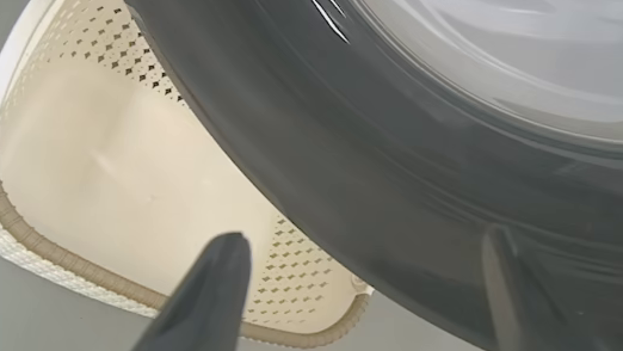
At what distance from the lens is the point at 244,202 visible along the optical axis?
0.561 metres

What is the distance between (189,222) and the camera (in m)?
0.523

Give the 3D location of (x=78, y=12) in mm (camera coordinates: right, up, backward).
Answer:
(-161, 113, -419)

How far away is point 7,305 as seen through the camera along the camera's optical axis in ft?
1.356

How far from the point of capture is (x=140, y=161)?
509mm

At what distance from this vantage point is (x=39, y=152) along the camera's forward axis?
0.459 metres

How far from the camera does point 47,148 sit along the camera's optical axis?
46.3 cm

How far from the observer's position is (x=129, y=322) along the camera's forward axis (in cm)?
45.8

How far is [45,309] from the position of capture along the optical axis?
426mm

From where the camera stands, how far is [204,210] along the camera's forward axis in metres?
0.536

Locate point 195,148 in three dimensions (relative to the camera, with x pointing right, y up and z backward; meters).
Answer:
(-0.103, 0.024, -0.542)
